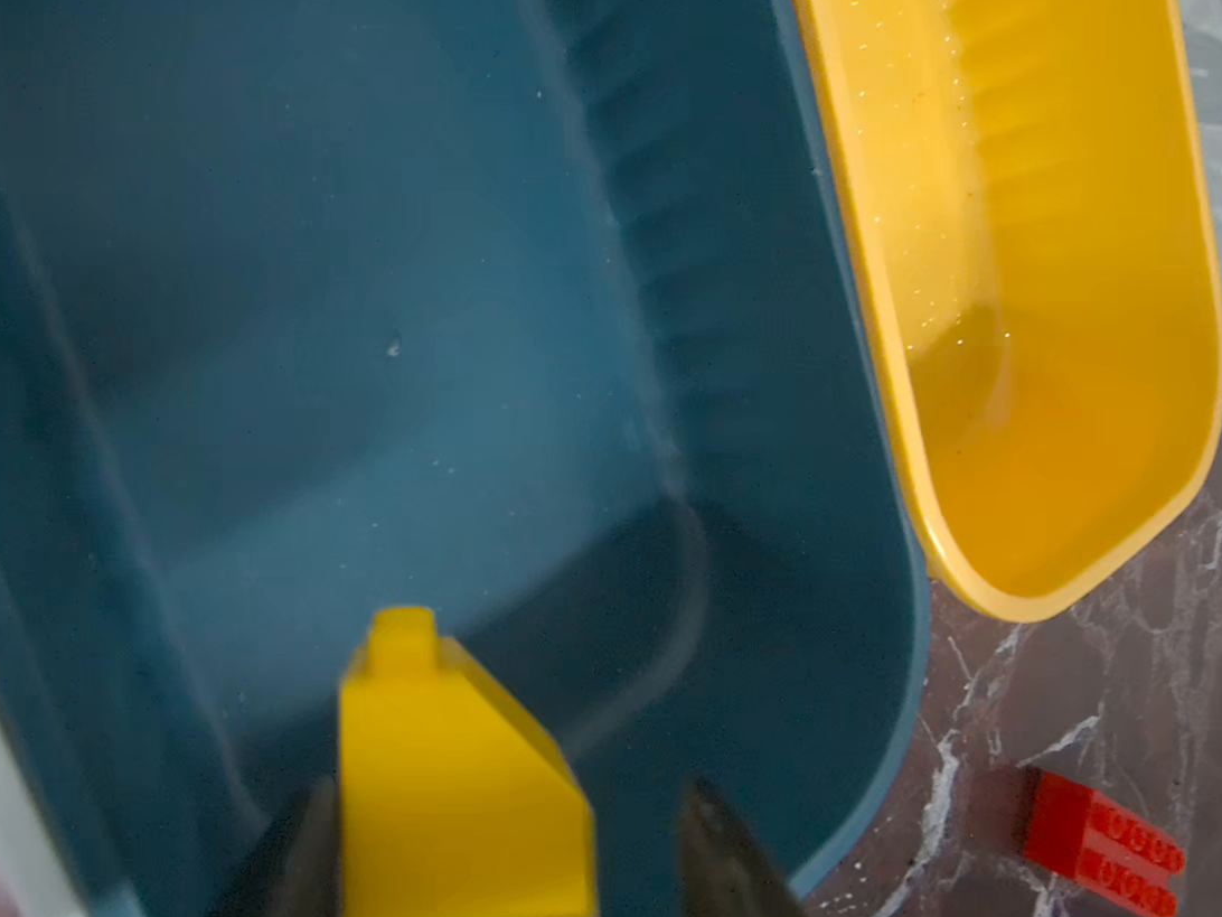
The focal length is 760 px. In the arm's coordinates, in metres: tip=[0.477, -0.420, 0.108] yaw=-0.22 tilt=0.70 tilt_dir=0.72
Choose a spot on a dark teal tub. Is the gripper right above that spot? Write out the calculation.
Dark teal tub: at (250, 194)
Where the gripper would land: (329, 667)
Offset right in the picture ≈ -0.020 m
Offset up in the picture ≈ 0.098 m
Picture right, in the arm's axes = (cos(yaw), sin(yaw)) = (cos(-0.22), sin(-0.22)) = (0.976, -0.218)
Picture up, in the arm's axes = (-sin(yaw), cos(yaw)) = (0.218, 0.976)
Move = offset right * picture right + offset up * picture up = -0.020 * (0.976, -0.218) + 0.098 * (0.218, 0.976) = (0.002, 0.100) m
Target = tip + move = (0.477, -0.420) + (0.002, 0.100) = (0.479, -0.320) m
Length of the move = sqrt(0.002^2 + 0.100^2) = 0.100 m
Lined up (within 0.02 m)? 0.100 >= 0.02, so no
